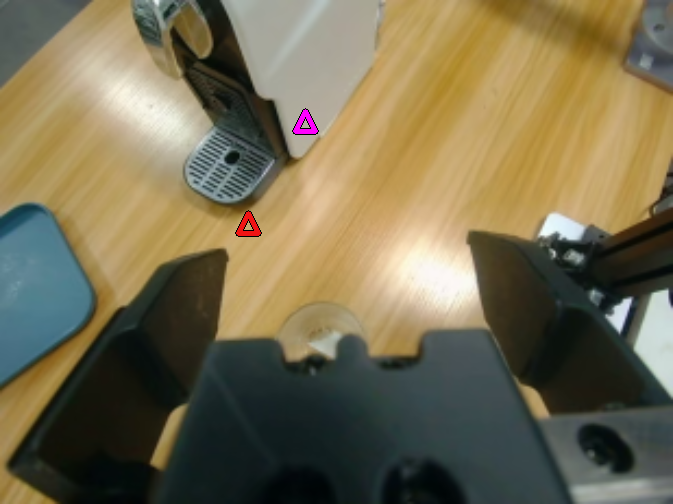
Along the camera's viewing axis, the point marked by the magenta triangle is 12.7 inches out.
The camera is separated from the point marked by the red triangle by 13.7 inches.
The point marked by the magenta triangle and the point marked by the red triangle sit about 4.9 inches from each other.
